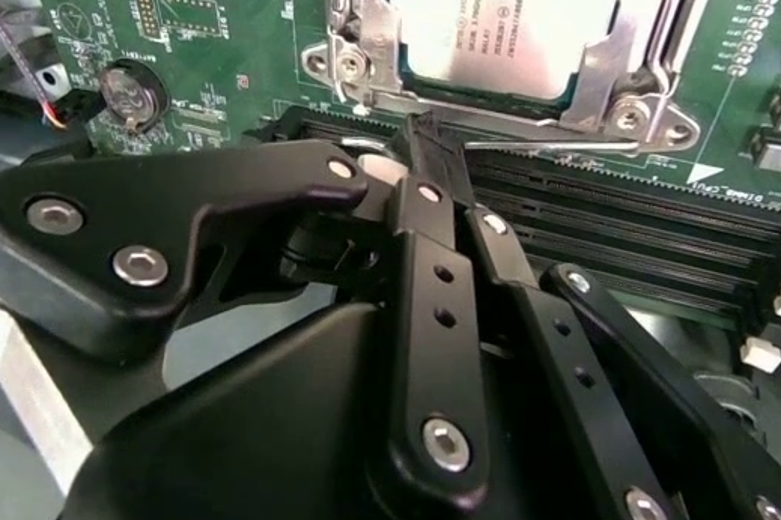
Is it true that the thin metal locking lever is anywhere but the right half of the image? No.
Which edge of the photo, right or left, is the thin metal locking lever nearer to? Right.
One statement says the coin battery seen at (131, 95) is right of the image centre; another says it is left. Which should be rejected, the second or the first? The first.
Starting from the middle of the photo, should the arm slide right or left to touch the coin battery seen at (131, 95)? Left.
